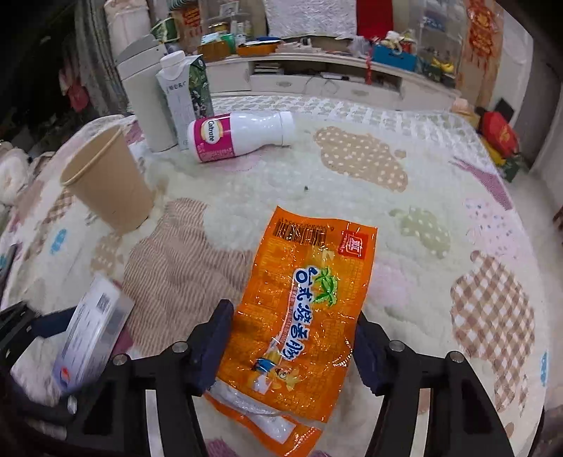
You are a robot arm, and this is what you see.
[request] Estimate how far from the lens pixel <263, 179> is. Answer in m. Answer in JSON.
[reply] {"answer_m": 0.190}
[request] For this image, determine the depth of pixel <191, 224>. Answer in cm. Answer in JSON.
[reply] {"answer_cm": 16.2}
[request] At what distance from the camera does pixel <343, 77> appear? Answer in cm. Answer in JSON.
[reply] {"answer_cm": 114.4}
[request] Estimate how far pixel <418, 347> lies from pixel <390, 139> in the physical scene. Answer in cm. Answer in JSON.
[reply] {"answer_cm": 25.0}
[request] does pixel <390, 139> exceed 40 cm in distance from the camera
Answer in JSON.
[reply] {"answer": false}
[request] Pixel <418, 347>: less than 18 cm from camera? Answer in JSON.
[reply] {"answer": true}
